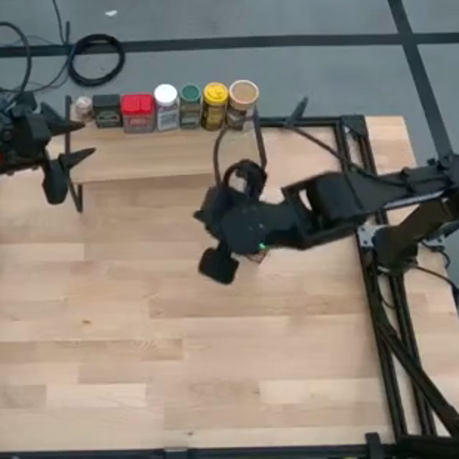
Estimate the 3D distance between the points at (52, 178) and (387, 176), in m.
0.474
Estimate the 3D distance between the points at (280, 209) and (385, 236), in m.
0.453
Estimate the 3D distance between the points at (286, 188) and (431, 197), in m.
0.198
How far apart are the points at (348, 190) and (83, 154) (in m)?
0.422
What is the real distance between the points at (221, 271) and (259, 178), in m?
0.154
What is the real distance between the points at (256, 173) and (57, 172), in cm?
30.7
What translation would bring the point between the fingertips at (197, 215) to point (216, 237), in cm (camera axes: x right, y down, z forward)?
2.4, 3.0, -6.9
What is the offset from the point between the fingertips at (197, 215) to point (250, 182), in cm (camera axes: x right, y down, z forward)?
7.4, -5.2, -7.0
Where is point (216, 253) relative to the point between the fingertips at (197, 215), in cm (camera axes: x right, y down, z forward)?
2.0, 4.9, -10.4
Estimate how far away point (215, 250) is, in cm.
66.7
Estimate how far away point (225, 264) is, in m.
0.672
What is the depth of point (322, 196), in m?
0.570
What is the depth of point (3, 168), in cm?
72.9
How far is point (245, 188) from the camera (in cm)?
71.8
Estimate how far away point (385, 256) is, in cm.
91.2
